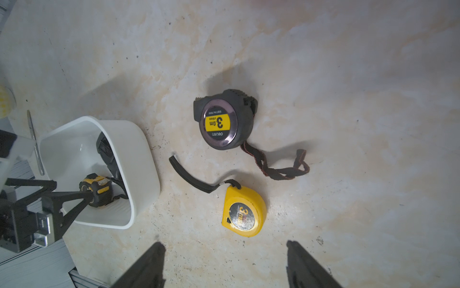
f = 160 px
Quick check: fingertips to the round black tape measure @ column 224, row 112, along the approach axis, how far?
103 millimeters
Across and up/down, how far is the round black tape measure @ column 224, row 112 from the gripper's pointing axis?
left by 4 millimeters, up by 48 millimeters
